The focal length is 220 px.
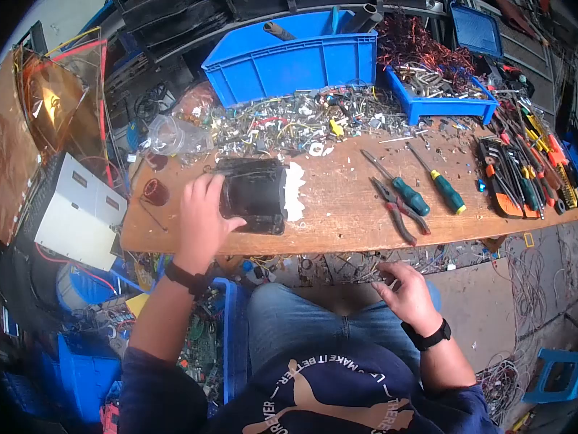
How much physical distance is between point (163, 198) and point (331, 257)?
0.827 m

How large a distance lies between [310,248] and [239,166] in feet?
0.640

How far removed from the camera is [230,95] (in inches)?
22.41

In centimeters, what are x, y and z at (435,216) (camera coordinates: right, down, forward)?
(28.8, 0.0, 36.8)

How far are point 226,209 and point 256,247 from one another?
0.101 meters

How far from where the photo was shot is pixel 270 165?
36.4 centimetres

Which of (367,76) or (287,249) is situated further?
(367,76)

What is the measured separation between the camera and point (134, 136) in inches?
53.43

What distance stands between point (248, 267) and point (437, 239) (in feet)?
3.117

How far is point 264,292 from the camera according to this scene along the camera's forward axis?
24.63 inches

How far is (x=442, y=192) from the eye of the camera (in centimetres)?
37.0

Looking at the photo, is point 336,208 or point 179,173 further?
point 179,173

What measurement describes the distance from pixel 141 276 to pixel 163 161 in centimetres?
61.4

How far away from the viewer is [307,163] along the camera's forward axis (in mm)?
480

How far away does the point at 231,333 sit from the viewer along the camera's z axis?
66.9cm

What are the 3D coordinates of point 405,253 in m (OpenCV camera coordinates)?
(0.583, 0.187, 0.998)

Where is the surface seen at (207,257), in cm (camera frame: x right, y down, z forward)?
(-12.4, 6.1, 31.7)

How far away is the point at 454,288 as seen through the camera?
826mm

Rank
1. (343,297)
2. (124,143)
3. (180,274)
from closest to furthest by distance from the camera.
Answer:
(180,274) < (343,297) < (124,143)

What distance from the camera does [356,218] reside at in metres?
0.407

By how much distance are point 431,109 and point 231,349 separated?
92.4 centimetres

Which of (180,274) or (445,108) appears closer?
(180,274)

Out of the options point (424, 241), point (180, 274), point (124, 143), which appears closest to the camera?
point (180, 274)
